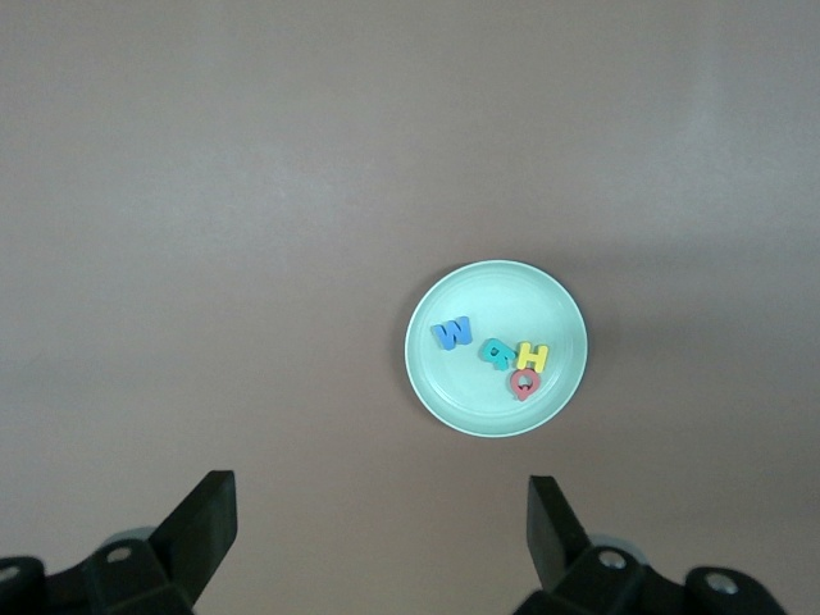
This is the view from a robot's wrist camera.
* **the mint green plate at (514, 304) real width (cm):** 19.8
